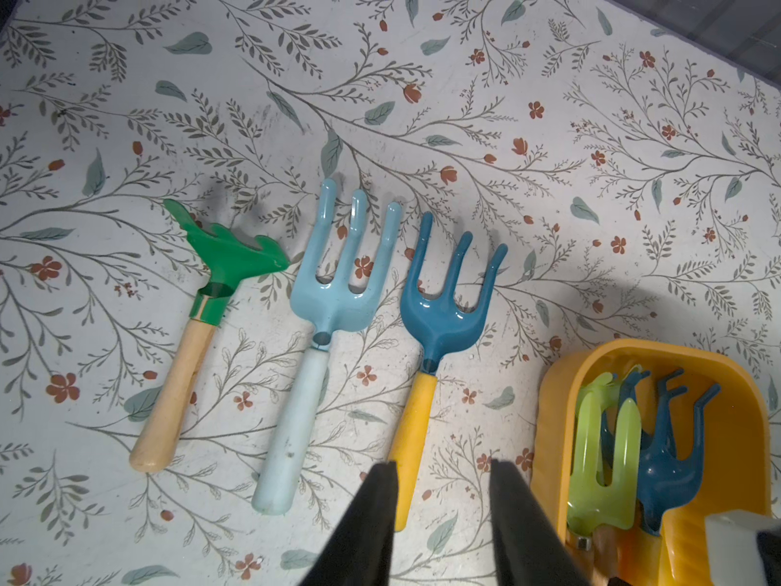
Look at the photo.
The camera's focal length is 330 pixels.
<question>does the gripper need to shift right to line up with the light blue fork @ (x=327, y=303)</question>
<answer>No</answer>
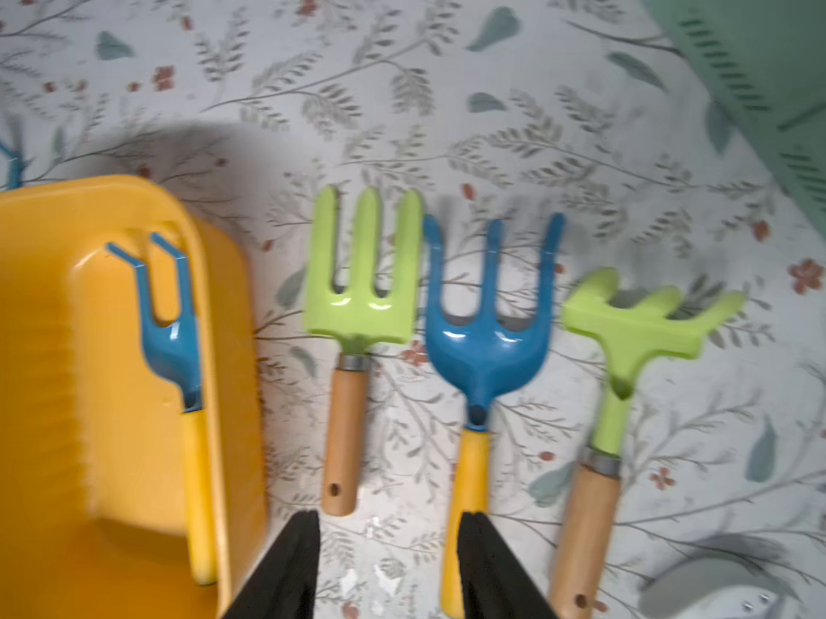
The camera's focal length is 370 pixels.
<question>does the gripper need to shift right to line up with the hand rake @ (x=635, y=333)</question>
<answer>Yes</answer>
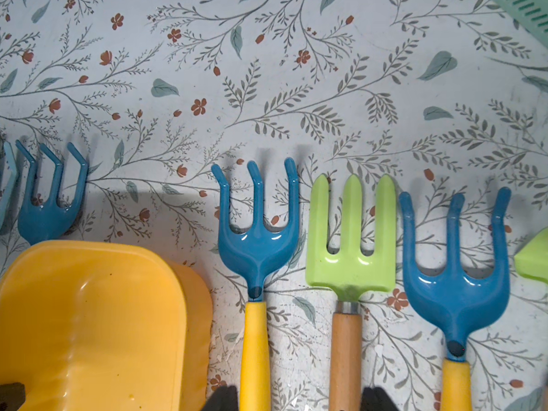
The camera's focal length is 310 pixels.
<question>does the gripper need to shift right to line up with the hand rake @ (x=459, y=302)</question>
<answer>Yes</answer>
